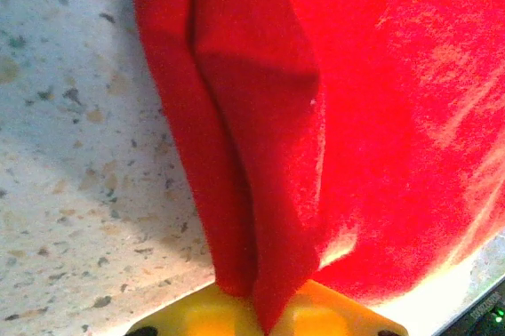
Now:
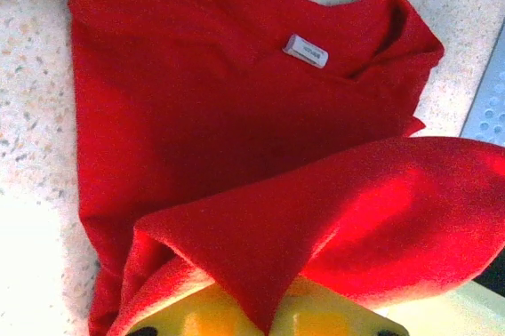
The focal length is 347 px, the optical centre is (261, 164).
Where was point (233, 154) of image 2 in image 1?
out of view
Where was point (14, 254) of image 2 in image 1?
out of view
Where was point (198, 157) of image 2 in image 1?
out of view
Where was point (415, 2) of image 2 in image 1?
out of view
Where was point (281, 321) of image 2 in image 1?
on the gripper
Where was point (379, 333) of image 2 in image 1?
on the gripper
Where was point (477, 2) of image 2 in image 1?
out of view
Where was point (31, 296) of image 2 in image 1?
out of view
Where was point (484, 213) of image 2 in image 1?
out of view
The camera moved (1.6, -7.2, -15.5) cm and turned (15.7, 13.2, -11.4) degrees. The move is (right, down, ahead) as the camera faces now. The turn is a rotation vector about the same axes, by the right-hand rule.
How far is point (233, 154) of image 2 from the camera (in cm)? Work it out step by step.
Match in image 1: out of view, so can't triangulate
Estimated depth ≈ 19.1 cm
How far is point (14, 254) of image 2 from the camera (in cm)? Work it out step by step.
Match in image 1: out of view, so can't triangulate
Estimated depth ≈ 14.7 cm
